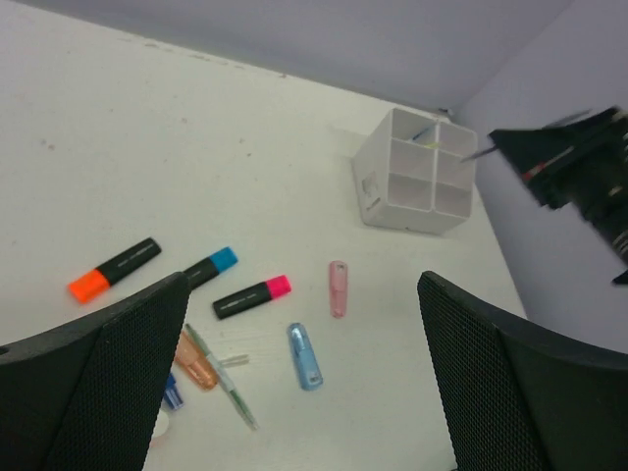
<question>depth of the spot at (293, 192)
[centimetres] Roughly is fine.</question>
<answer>61 cm</answer>
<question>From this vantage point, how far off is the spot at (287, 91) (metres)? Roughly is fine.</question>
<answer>0.71 m</answer>
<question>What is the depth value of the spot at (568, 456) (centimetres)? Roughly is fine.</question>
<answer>7 cm</answer>
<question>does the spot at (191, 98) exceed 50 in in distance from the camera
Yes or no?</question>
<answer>No</answer>
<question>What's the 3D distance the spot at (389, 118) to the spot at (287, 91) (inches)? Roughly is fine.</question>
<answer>8 in</answer>
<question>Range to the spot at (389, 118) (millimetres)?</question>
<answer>610 mm</answer>
